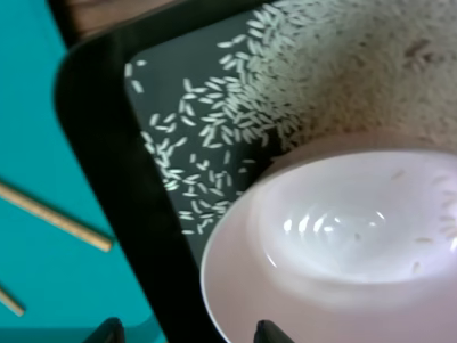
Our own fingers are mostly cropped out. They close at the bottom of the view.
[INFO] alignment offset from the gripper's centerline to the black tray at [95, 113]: 40 millimeters left, 41 millimeters up
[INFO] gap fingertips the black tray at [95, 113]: 104 millimeters
